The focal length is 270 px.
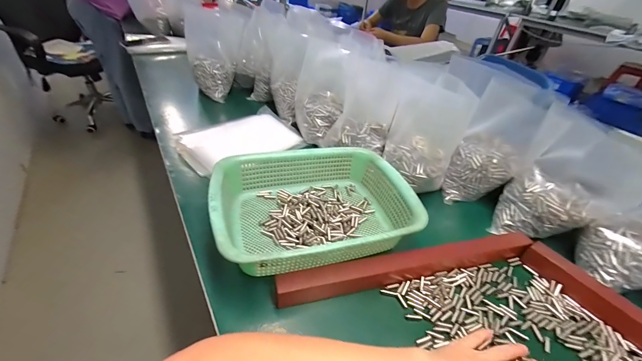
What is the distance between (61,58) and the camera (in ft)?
5.220

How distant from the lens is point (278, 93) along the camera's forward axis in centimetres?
70.9

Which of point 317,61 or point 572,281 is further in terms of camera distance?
point 317,61

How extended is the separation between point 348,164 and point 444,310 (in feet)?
0.939

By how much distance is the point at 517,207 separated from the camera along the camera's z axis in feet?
1.534

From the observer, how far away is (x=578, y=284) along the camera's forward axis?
38.6 centimetres

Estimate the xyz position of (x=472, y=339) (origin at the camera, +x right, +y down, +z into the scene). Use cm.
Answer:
(17.6, 18.4, 31.6)

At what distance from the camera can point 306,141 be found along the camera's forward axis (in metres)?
0.651

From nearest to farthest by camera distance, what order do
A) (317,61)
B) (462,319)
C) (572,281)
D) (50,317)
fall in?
(462,319)
(572,281)
(317,61)
(50,317)

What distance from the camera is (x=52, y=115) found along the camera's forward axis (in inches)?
73.61

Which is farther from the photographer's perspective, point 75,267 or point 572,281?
point 75,267

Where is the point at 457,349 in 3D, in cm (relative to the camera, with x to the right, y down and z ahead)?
(14.3, 17.8, 28.7)

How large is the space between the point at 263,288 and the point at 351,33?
0.594 meters

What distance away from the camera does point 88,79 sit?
1815 mm

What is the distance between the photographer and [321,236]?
427 millimetres

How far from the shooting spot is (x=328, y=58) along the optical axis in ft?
1.986

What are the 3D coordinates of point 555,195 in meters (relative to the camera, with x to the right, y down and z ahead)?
(0.383, 0.024, 0.445)

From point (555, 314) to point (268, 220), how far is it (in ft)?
1.399

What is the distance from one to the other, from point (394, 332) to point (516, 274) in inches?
8.92

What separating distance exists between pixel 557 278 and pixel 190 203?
1.937 feet

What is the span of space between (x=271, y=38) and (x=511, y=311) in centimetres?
70.6

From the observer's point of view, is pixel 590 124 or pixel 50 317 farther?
pixel 50 317

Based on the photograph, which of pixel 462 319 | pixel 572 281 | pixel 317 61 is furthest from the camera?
pixel 317 61
